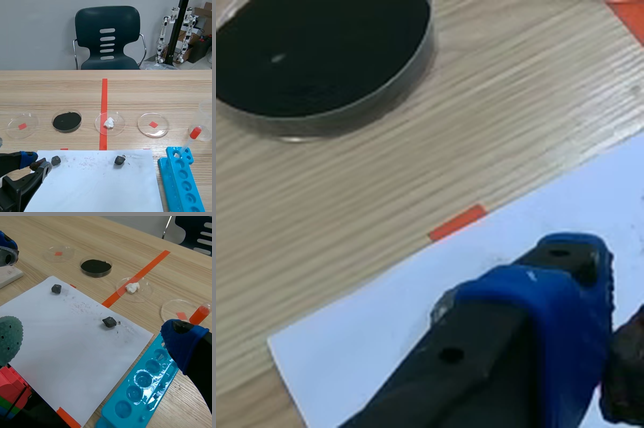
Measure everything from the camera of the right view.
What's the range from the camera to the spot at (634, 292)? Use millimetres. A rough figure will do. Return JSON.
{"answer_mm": 254}
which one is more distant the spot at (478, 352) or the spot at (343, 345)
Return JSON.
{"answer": "spot at (343, 345)"}
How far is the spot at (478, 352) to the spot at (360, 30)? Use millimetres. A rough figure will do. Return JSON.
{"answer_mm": 244}
